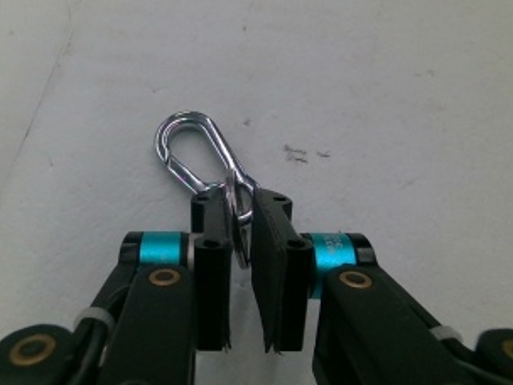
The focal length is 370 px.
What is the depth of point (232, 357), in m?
0.112
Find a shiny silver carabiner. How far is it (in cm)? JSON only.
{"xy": [193, 122], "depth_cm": 13.3}
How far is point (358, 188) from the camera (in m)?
0.124
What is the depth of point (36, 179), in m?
0.134
